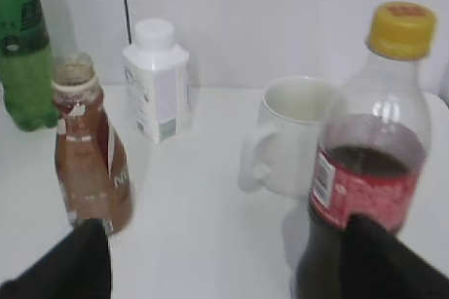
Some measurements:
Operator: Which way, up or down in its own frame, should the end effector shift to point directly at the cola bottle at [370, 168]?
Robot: Move the gripper down.
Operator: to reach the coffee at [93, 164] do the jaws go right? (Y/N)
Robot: N
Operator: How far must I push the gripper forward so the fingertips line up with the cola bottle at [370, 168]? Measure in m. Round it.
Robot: Close to 0.13 m.
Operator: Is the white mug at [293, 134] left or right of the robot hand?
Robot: Right, that's it.
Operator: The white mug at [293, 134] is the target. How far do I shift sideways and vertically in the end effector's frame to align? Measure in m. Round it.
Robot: Shift 0.06 m right and 0.08 m down.
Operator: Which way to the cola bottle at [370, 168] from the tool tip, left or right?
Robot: Right, no doubt.
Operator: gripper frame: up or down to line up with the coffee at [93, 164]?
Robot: Move the gripper down.
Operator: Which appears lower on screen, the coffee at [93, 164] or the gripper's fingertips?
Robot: In the shot, the gripper's fingertips appear lower than the coffee at [93, 164].
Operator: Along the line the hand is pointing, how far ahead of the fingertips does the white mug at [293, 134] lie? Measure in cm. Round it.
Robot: 27 cm from the fingertips.
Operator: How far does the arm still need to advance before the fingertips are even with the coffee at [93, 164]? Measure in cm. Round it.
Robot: 22 cm ahead.
